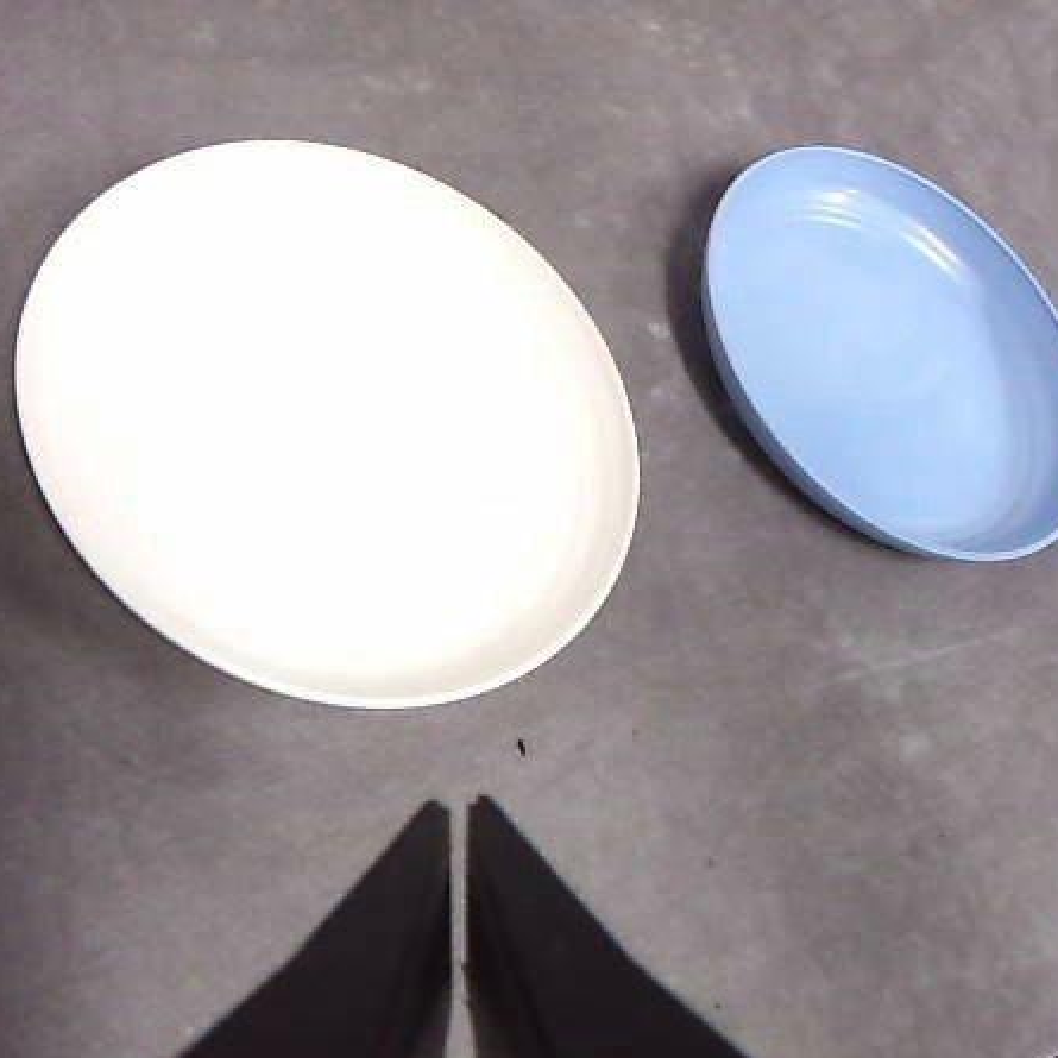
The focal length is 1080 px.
Give me the direct distance from the white plate at [326, 417] to the blue plate at [899, 348].
A: 0.567 m B: 0.275 m C: 1.165 m
-> B
Could you tell me the width of the white plate at [326, 417]?
A: 0.367 m B: 0.112 m C: 0.202 m D: 0.062 m
-> C
Now determine: the blue plate at [899, 348] or the white plate at [326, 417], which is farther from the camera?
A: the white plate B: the blue plate
-> B
